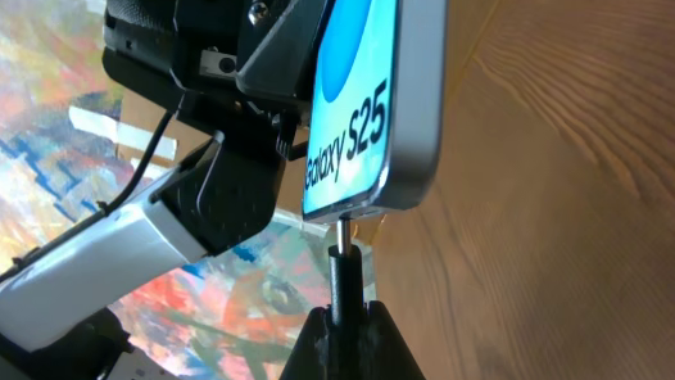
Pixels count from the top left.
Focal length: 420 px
Which is at less depth: pixel (501, 50) or pixel (202, 344)?
pixel (501, 50)
Tell me which of pixel (152, 352) and pixel (616, 212) is more distant from the lens.
pixel (152, 352)
How much more distant than pixel (439, 326) is pixel (412, 226)? Answer in inches. Roughly is fine.
9 in
Estimate the camera's range to pixel (108, 150). Answer in inches. Roughly is fine.
36 in
What's the straight distance from pixel (616, 212) over to pixel (108, 150)? Answer in inches. Roughly is fine.
37 in
